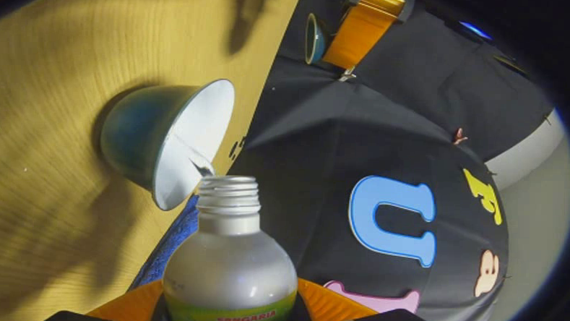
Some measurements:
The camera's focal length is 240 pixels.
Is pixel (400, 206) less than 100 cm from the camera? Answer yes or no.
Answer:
Yes
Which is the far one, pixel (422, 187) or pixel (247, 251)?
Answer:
Pixel (422, 187) lies farther out.
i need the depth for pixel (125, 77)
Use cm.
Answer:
The camera is 10.7 cm from pixel (125, 77).
